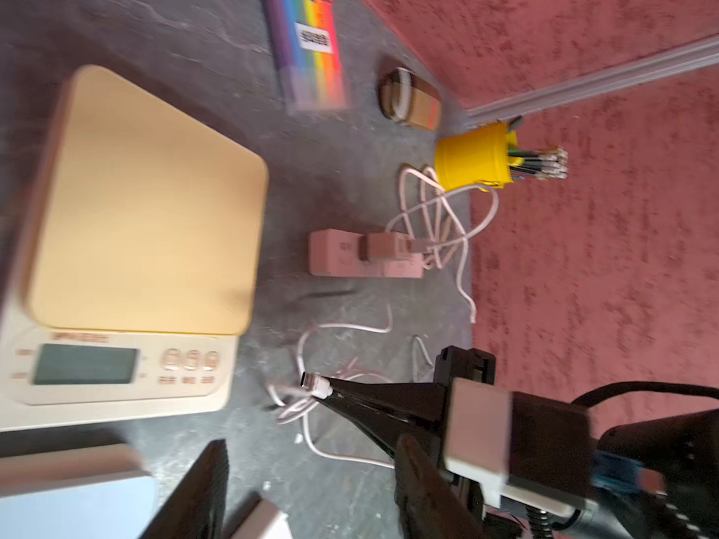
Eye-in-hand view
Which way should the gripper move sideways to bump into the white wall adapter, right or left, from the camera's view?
left
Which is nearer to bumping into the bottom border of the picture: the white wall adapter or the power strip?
the white wall adapter
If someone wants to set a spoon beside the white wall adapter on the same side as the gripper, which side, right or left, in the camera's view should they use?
right
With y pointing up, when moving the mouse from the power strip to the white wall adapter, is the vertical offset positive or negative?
negative
